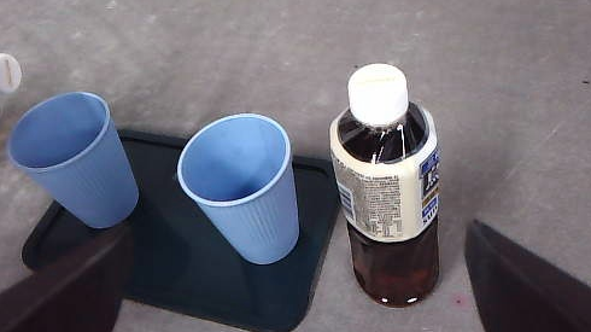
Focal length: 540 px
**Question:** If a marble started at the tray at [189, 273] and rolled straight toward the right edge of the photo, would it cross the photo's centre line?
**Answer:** yes

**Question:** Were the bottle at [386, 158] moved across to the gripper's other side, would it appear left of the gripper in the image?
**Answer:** yes

